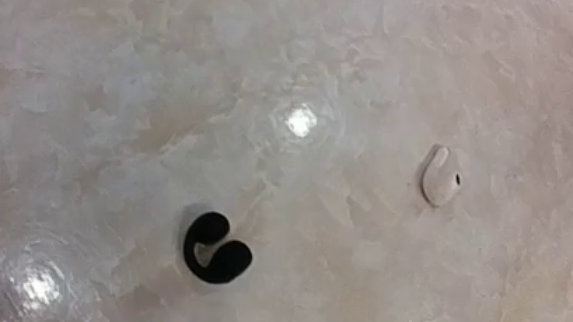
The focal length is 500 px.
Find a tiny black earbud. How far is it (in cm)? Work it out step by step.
Position in the image: (210, 228)
Opposite edges: (192, 224), (234, 278)
Size in pixels = √((234 − 192)² + (278 − 224)²) = 68 px
Physical size ≈ 2.6 cm
Depth = focal length × physical size ÷ size in pixels = 500 × 2.6 ÷ 68 = 19.1 cm
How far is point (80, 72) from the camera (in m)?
0.197
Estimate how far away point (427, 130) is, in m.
0.239
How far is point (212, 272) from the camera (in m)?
0.178
